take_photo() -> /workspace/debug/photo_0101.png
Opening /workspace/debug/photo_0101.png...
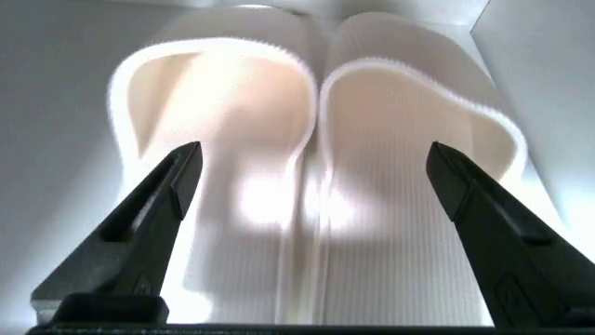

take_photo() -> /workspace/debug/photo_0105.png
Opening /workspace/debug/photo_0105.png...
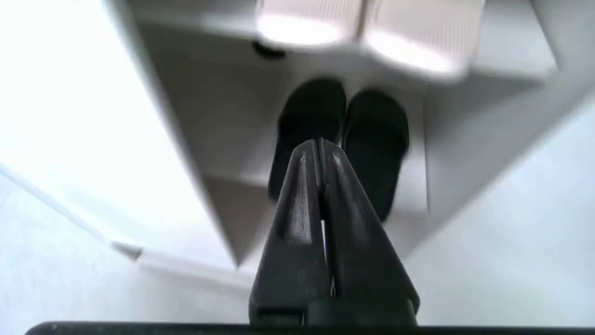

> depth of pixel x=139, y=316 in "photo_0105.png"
0.595 m
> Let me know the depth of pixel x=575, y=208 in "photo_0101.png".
0.171 m
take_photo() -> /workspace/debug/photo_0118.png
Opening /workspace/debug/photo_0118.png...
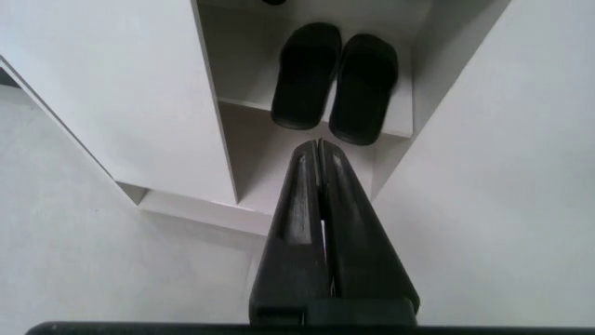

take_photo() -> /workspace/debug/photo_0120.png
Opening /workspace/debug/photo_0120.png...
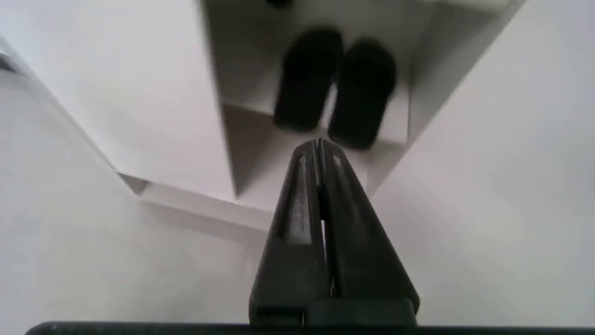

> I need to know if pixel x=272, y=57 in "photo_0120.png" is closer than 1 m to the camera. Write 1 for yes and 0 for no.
1
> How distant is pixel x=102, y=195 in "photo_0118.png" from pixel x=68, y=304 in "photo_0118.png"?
0.239 m
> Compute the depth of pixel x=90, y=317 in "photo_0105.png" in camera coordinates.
0.604 m
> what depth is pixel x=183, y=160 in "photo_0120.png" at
0.599 m
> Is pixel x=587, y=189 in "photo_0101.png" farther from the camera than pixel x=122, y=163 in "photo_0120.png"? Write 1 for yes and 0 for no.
0
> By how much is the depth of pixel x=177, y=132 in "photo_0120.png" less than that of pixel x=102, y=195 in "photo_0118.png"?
0.212 m
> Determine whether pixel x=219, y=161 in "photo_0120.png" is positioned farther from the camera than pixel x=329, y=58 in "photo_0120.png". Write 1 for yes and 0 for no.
1
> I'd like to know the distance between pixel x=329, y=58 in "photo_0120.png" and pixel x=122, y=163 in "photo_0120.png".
0.504 m
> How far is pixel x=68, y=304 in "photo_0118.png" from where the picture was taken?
0.610 m
